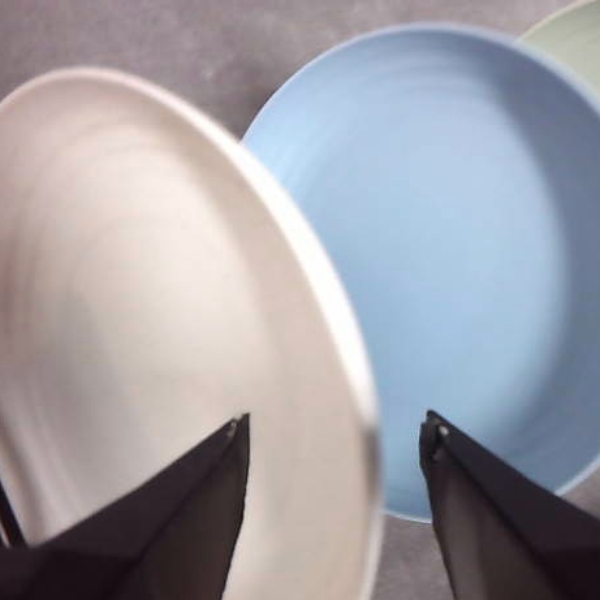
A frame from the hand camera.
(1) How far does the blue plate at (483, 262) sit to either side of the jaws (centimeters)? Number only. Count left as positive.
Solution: -6.1
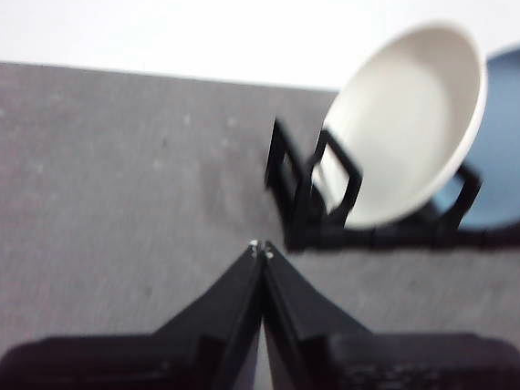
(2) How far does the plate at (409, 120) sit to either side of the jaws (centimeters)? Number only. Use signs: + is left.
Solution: -14.5
